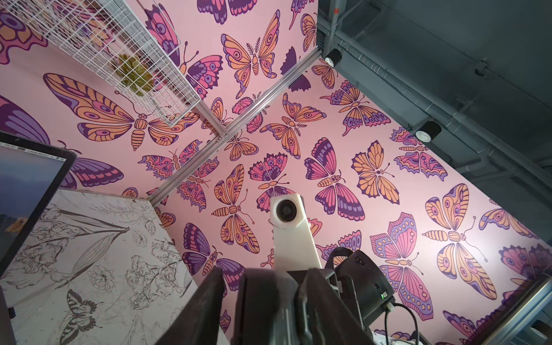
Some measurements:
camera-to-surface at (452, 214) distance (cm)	61.8
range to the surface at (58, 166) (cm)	29.9
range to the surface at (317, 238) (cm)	68.4
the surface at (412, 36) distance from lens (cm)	196.9
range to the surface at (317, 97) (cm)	80.6
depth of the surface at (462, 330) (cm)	55.2
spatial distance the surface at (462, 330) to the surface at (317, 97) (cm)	83.1
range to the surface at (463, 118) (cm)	160.5
